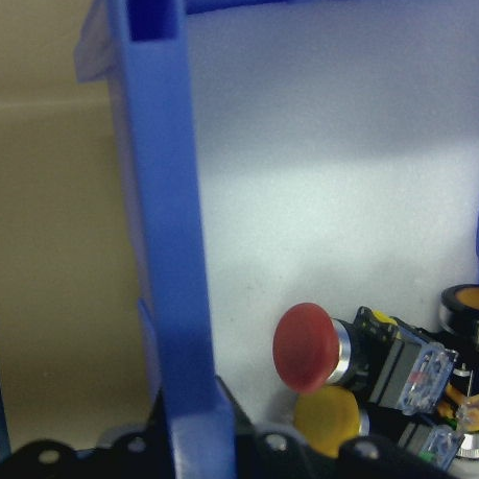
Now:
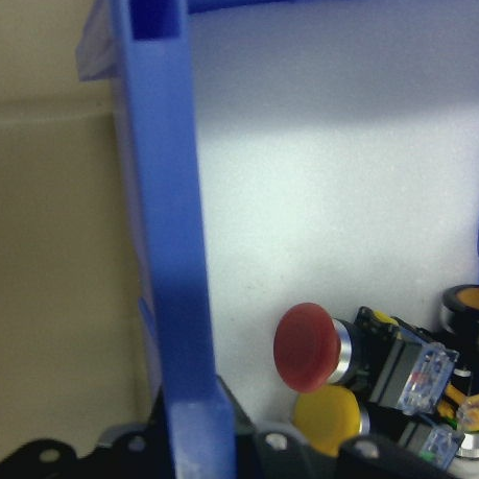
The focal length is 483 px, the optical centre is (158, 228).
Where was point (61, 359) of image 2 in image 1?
out of view
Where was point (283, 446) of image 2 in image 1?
on the gripper
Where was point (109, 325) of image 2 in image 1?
out of view
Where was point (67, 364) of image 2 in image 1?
out of view
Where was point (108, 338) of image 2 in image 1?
out of view
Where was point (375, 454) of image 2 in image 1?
on the gripper
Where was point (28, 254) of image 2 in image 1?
out of view
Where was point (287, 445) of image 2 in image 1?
on the gripper
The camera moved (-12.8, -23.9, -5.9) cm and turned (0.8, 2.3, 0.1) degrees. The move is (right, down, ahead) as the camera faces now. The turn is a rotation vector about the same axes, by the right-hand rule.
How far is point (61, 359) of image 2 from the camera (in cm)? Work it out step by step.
Same point in image 1: out of view, so can't triangulate
Depth ≈ 29.2 cm
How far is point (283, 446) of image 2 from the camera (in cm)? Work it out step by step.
Same point in image 1: it moves with the camera, so can't triangulate
Depth ≈ 11.5 cm
